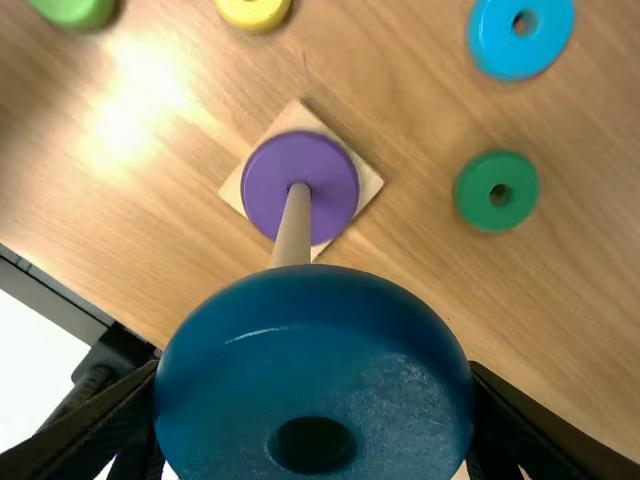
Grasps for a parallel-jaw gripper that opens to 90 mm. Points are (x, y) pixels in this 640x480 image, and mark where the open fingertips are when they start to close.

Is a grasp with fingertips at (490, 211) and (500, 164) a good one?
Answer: No

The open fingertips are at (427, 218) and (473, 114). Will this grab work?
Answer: No

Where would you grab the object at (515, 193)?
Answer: [[462, 234], [520, 138]]

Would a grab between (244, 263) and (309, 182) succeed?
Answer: Yes

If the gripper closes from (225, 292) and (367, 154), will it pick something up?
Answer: Yes

